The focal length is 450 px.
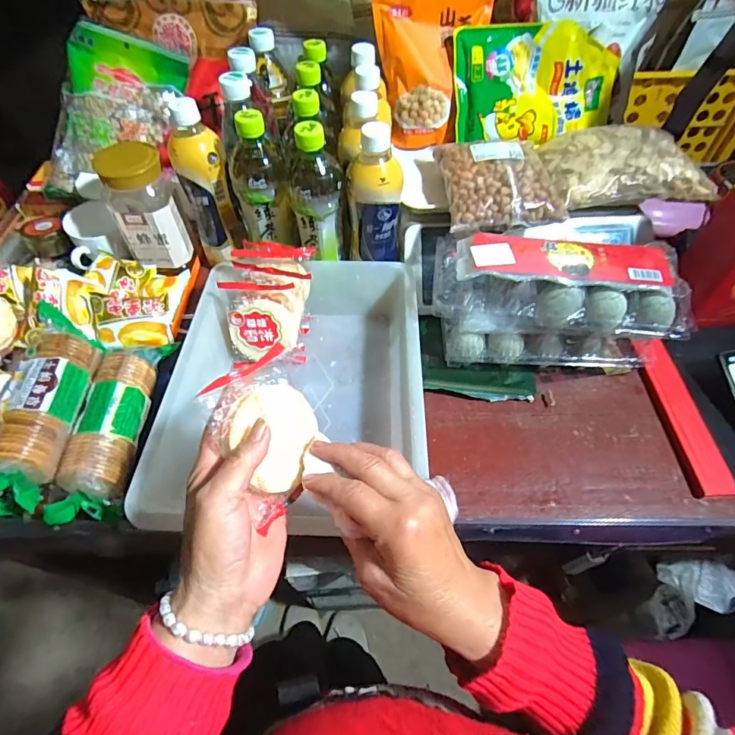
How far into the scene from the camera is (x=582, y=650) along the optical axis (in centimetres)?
27.4

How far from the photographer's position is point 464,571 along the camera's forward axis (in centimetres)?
27.5

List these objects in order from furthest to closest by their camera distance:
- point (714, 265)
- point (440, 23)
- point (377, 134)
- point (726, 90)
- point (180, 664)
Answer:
1. point (726, 90)
2. point (440, 23)
3. point (714, 265)
4. point (377, 134)
5. point (180, 664)

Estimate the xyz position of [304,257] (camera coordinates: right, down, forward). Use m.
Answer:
(-0.076, -0.132, 0.532)

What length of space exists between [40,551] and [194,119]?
65.9cm

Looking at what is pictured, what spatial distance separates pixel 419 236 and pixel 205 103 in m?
0.389

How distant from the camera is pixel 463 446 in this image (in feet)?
1.587

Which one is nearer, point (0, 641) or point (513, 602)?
point (513, 602)

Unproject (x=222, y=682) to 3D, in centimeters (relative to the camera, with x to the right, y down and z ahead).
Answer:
(-8.5, 18.5, 26.1)

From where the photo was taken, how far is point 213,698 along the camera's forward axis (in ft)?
0.846

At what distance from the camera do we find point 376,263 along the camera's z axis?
1.799ft

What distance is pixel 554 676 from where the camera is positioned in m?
0.258

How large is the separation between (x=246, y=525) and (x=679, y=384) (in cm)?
49.7

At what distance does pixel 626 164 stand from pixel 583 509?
413 millimetres

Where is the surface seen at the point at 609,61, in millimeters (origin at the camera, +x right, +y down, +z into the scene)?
(317, -401, 585)

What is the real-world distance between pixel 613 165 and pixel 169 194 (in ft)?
1.818

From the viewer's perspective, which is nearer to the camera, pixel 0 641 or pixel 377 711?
pixel 377 711

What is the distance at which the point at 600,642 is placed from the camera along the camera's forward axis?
0.284m

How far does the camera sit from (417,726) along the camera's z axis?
259 millimetres

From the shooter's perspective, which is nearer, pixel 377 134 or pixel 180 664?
pixel 180 664

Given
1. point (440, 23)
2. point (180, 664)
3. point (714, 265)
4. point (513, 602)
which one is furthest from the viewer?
point (440, 23)

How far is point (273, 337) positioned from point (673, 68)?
2.641 feet

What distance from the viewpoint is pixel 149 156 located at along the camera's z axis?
541mm
